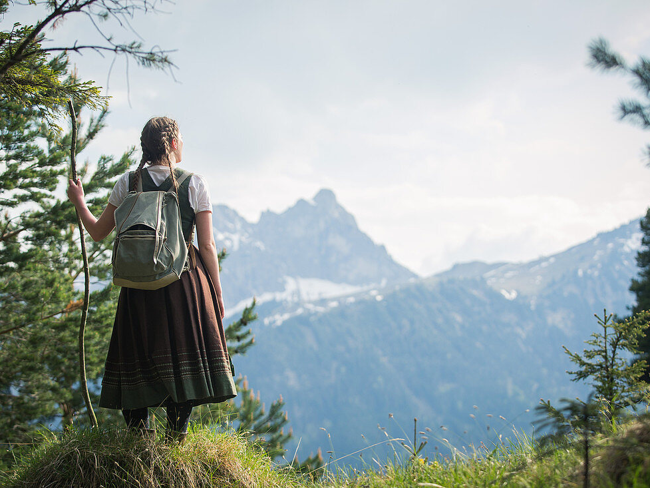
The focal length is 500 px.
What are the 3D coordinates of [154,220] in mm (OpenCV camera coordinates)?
(-958, -134, 2796)

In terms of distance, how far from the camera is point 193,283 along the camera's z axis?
2994 millimetres

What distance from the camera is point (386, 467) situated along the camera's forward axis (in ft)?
10.6

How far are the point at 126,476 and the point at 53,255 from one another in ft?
25.1

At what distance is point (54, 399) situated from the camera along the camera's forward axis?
369 inches

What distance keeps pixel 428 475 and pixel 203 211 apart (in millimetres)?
2008

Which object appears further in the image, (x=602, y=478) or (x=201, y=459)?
(x=201, y=459)

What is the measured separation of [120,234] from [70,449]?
130 centimetres

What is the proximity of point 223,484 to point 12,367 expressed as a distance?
736 cm

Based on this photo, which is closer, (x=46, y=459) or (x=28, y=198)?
(x=46, y=459)

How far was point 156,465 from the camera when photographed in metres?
2.81

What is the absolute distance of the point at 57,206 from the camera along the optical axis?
27.9 feet

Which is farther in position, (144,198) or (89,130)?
(89,130)

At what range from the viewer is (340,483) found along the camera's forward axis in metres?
3.27

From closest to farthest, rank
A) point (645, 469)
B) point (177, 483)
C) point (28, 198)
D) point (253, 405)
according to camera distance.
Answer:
point (645, 469), point (177, 483), point (28, 198), point (253, 405)

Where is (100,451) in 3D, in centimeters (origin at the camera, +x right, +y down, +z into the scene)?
(-129, 119, 285)

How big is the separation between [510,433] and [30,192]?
8.38 meters

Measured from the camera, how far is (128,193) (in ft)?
10.4

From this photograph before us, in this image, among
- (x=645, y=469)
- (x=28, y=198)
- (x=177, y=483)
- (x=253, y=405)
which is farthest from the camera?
(x=253, y=405)

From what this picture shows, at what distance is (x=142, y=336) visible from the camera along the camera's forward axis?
2.93m

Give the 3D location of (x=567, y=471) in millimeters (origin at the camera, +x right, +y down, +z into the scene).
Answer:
(1123, 1050, 2342)

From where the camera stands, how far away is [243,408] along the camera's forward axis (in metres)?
10.4

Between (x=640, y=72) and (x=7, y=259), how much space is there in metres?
9.12
